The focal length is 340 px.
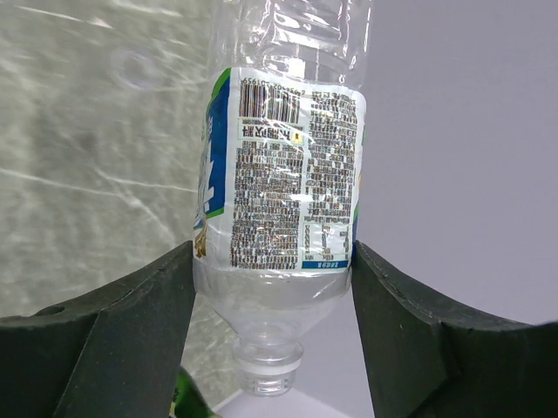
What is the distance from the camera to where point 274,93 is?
0.119 metres

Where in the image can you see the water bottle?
(283,183)

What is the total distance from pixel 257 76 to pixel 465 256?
1.425ft

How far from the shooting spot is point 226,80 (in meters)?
0.118

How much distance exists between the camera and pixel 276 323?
0.131 metres

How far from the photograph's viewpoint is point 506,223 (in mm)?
418

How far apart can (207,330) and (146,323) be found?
51.7 cm

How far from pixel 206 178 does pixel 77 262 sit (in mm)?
383

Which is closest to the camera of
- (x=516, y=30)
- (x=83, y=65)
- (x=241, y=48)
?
(x=241, y=48)

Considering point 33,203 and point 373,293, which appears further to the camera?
point 33,203

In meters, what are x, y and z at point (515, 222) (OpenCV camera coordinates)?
(0.279, 0.019, 0.411)

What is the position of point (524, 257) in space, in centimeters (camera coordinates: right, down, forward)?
(28.8, 6.1, 40.9)

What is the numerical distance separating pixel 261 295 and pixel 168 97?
456 millimetres

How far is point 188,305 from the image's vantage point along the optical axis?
0.429 ft

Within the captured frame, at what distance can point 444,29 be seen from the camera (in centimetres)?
43.6

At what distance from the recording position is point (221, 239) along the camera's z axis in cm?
12.3

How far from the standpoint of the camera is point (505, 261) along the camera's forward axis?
0.423m
